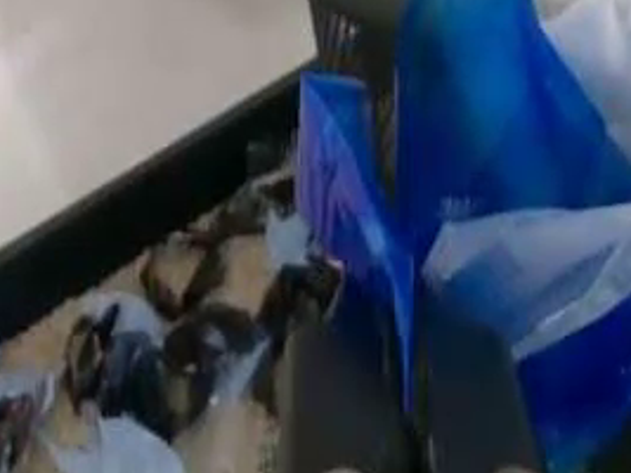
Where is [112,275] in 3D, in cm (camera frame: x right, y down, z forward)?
(-14.3, 2.2, 54.2)

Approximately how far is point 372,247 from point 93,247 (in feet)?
1.459

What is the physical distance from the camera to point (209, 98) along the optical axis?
21.45 inches

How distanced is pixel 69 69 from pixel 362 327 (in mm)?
415

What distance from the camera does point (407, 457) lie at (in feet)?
0.305

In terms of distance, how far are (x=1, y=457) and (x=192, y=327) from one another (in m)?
0.130

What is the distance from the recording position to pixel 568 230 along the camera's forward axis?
0.120 meters

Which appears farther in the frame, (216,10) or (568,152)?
(216,10)

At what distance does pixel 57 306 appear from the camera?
0.529m

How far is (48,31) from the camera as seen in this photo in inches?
18.52

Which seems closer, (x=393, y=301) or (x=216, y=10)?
(x=393, y=301)

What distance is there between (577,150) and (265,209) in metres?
0.425

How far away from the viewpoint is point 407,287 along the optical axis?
0.363 ft

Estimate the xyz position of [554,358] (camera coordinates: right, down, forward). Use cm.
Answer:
(4.0, 1.5, 12.5)

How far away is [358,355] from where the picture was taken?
10.8cm

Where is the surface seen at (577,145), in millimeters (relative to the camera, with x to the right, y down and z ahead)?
(43, -11, 126)

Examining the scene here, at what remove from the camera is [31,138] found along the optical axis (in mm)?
489

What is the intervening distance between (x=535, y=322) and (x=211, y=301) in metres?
0.405

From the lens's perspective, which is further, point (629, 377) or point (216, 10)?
point (216, 10)

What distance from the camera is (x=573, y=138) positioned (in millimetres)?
125

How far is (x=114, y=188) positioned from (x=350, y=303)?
1.421 ft
